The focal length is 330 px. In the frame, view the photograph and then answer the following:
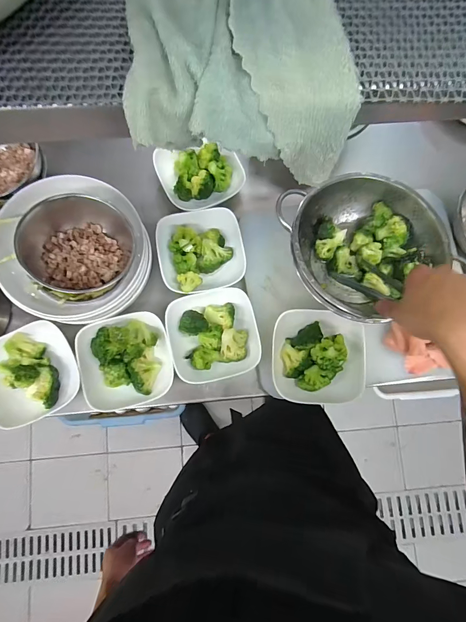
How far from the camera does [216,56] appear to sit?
0.195 metres

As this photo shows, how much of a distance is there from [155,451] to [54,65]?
4.646ft

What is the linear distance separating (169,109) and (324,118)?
99 mm

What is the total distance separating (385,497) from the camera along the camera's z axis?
1433mm

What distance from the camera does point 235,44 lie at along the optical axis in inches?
7.85

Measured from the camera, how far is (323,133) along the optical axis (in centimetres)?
22.6

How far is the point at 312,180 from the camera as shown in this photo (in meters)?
0.272

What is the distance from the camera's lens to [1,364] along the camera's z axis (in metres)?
0.544

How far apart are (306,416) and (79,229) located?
0.552 m

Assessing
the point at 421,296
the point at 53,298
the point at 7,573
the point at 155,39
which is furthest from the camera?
the point at 7,573

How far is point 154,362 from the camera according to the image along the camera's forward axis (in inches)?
22.44

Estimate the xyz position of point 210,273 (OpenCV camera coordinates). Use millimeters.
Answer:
(-42, -69, 608)

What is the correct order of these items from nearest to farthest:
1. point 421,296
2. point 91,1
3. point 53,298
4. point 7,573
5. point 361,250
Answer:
point 91,1 → point 421,296 → point 53,298 → point 361,250 → point 7,573

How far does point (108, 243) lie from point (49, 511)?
1.390 m

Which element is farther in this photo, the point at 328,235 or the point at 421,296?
the point at 328,235

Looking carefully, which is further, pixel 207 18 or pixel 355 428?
pixel 355 428

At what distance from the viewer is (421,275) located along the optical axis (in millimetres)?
360

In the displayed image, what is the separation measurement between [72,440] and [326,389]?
1.251 meters

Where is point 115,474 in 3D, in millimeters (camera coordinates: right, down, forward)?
(-491, 679, 1377)

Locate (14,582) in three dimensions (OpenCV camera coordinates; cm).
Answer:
(-86.1, 106.9, 130.0)

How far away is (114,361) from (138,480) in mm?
1042

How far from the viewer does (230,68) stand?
19.6cm
